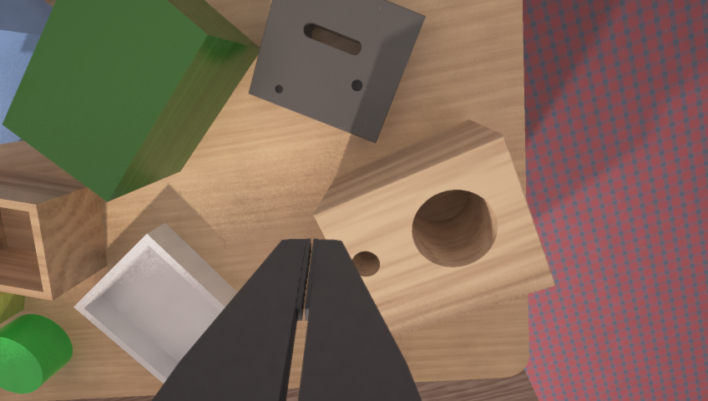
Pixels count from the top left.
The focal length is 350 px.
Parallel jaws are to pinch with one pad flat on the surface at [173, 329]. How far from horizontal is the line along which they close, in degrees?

90

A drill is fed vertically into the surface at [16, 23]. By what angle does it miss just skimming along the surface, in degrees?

0

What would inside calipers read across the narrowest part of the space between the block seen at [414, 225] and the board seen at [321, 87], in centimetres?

1.1

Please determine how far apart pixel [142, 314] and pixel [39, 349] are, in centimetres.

7.6

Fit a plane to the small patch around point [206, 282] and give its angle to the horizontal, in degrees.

89

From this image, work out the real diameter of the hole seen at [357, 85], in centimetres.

0.6

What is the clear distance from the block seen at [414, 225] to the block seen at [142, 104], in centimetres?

7.7

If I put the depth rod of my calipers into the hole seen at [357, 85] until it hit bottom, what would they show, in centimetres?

0.6

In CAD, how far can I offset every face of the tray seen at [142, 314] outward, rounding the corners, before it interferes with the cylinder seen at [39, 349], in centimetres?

5.0

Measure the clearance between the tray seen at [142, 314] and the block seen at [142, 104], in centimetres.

3.9

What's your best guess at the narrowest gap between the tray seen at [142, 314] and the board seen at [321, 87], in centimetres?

11.0

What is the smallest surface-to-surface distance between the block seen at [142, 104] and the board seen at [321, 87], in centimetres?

0.6

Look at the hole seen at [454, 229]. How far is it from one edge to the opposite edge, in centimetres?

3.5

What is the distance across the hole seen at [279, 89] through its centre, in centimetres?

0.4

